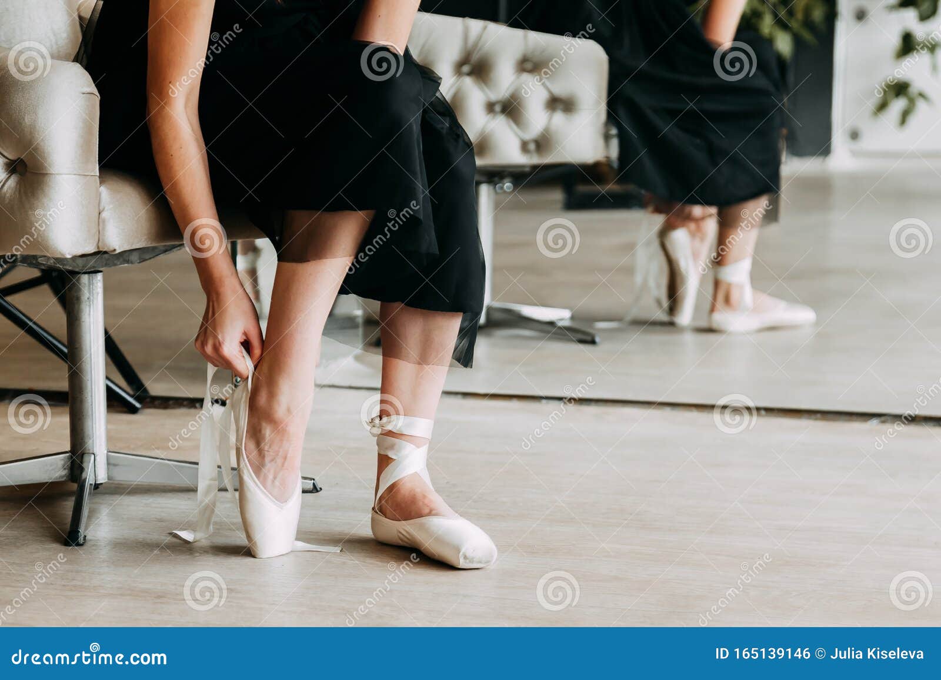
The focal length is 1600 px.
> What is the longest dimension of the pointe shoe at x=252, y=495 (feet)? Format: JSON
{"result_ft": 0.8}
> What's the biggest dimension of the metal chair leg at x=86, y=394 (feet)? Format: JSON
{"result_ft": 1.1}
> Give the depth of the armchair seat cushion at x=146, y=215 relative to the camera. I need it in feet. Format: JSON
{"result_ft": 6.2}
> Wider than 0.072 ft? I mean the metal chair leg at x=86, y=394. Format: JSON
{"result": true}
